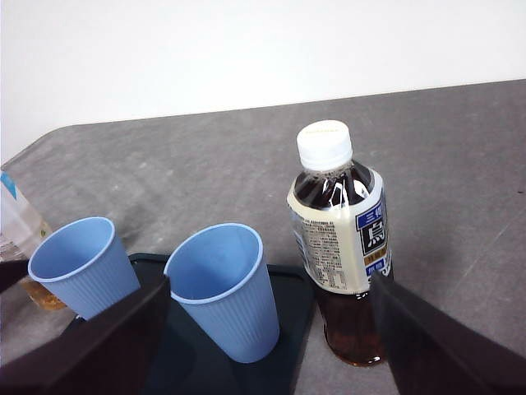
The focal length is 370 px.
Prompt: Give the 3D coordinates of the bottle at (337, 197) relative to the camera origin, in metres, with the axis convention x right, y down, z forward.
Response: (0.039, 0.001, 0.212)

